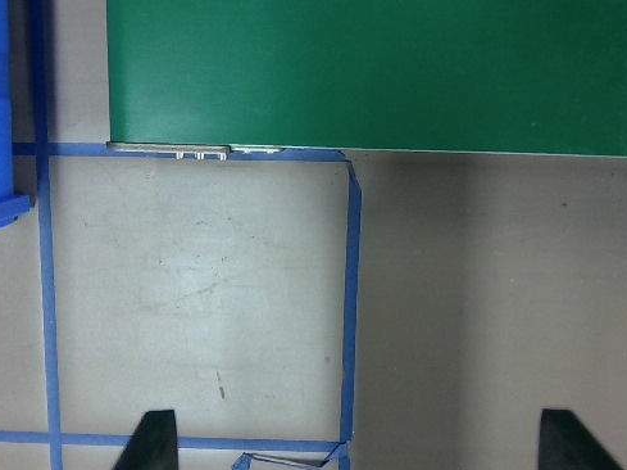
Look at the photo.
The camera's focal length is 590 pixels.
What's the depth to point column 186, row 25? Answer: around 0.366m
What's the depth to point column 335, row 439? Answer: around 0.499m
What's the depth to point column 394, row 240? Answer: around 0.464m
